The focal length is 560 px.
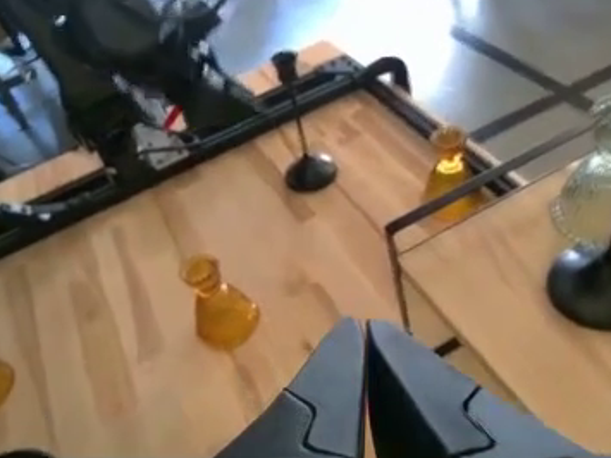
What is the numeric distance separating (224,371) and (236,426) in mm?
63

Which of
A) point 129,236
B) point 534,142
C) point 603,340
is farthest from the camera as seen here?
point 534,142

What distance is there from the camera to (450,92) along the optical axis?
225.5 centimetres

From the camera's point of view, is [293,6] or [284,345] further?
[293,6]

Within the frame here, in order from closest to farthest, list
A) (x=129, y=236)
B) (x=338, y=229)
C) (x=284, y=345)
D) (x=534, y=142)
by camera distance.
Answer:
(x=284, y=345) < (x=338, y=229) < (x=129, y=236) < (x=534, y=142)

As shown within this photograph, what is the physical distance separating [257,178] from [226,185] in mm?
44

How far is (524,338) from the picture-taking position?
34.8 cm

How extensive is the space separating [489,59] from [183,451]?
2.243 m

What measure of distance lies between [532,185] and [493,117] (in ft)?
5.775

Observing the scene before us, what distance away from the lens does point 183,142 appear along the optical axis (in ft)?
2.695

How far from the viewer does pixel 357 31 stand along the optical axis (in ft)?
9.118

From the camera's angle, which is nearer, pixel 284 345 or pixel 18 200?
pixel 284 345

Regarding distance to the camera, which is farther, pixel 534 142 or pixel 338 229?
pixel 534 142

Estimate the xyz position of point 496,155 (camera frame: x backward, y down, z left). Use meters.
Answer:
(-1.926, -0.254, -0.663)

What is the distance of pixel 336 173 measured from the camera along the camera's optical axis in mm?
731

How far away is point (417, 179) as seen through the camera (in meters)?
0.686

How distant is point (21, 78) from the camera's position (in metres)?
3.056

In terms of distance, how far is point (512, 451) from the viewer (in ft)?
0.189

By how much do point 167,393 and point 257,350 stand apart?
98 millimetres

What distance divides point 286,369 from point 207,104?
276 millimetres

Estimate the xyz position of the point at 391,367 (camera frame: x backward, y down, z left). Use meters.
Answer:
(-0.083, 0.021, -0.013)

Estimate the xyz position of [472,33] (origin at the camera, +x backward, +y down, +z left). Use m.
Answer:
(-2.530, -0.883, -0.756)

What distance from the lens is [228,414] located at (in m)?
0.519
